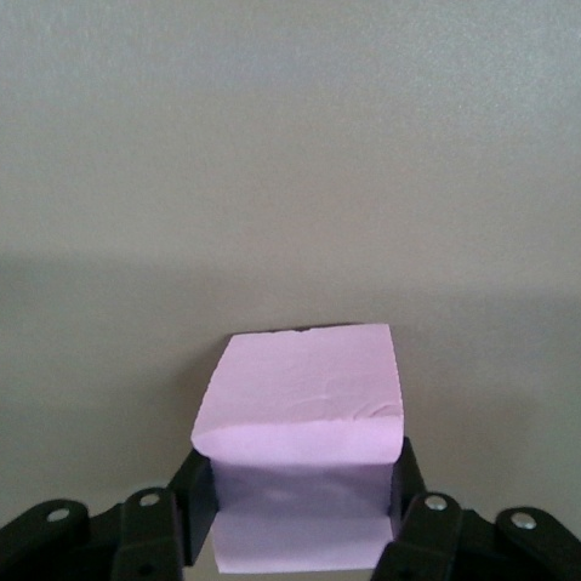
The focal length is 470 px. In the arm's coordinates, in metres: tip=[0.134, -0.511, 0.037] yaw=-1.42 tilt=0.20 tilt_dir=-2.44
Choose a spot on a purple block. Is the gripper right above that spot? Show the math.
Purple block: at (300, 423)
Spot straight below the gripper: (305, 472)
Gap right in the image ≈ -0.001 m
Gap up in the image ≈ 0.033 m
Image right, in the arm's axes = (cos(yaw), sin(yaw)) = (cos(-1.42), sin(-1.42)) = (0.150, -0.989)
Image up, in the arm's axes = (-sin(yaw), cos(yaw)) = (0.989, 0.150)
Move = gap right · image right + gap up · image up = -0.001 · (0.150, -0.989) + 0.033 · (0.989, 0.150) = (0.032, 0.006) m
Goal = tip + move = (0.134, -0.511) + (0.032, 0.006) = (0.166, -0.505) m
Distance to move = √(0.032² + 0.006²) = 0.033 m
Lined up (within 0.02 m)? 0.033 ≥ 0.02, so no
